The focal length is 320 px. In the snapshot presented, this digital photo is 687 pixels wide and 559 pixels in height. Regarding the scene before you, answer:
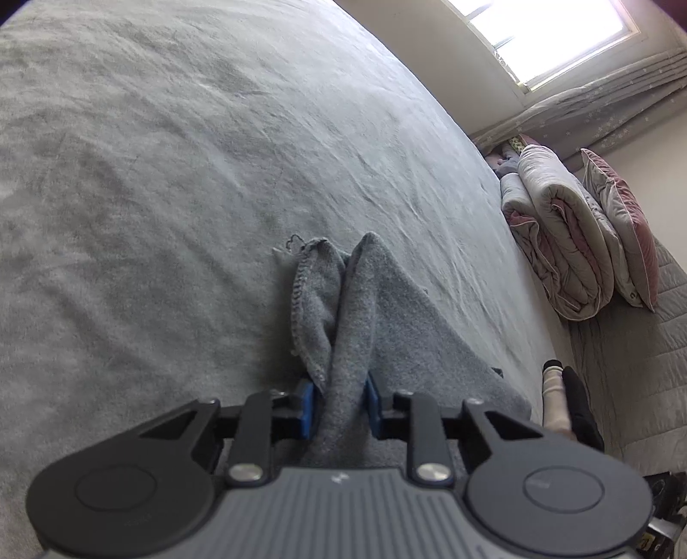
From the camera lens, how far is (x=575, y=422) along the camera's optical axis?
14.95 inches

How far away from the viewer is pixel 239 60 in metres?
0.233

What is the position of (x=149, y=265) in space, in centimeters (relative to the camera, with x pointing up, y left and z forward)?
(1.6, 8.3, 12.2)

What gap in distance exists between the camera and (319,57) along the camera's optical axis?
1.234ft

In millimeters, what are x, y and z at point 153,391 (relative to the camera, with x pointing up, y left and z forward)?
(-34, 71, 106)

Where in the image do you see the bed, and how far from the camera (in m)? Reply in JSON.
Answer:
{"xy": [171, 171], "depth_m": 0.146}

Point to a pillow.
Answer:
[618, 224]

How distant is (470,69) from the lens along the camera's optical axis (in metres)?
1.616

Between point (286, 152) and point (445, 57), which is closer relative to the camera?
point (286, 152)

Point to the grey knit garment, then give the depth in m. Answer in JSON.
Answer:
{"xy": [365, 310], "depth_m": 0.171}

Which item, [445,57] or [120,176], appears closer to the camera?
[120,176]

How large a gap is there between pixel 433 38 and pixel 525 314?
2084 mm

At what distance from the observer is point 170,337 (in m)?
0.119

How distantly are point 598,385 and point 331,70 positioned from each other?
1083mm

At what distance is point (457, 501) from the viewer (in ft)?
0.172

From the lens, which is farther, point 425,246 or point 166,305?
point 425,246

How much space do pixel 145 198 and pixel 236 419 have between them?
114 millimetres

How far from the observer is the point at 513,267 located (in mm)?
622

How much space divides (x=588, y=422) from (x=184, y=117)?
618 mm

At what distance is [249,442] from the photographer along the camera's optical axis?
0.073 m
